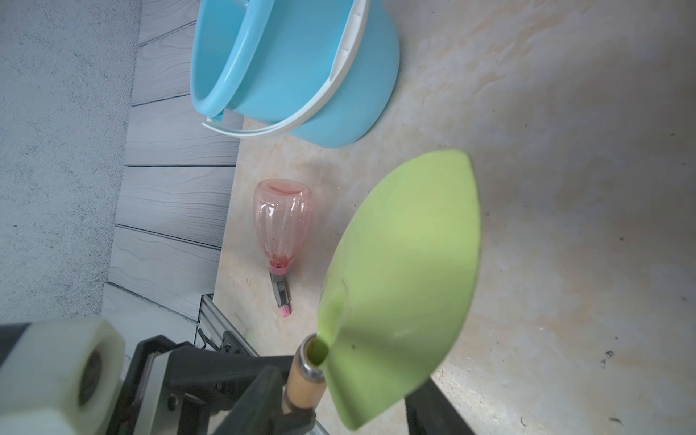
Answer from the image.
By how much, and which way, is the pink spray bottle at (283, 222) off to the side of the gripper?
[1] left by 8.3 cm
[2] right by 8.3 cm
1
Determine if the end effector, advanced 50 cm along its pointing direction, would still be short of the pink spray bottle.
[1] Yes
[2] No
2
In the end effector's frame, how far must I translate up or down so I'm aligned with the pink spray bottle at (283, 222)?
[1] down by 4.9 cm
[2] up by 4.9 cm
1
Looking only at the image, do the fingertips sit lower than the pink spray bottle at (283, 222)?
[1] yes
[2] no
1
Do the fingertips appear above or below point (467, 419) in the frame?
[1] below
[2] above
2
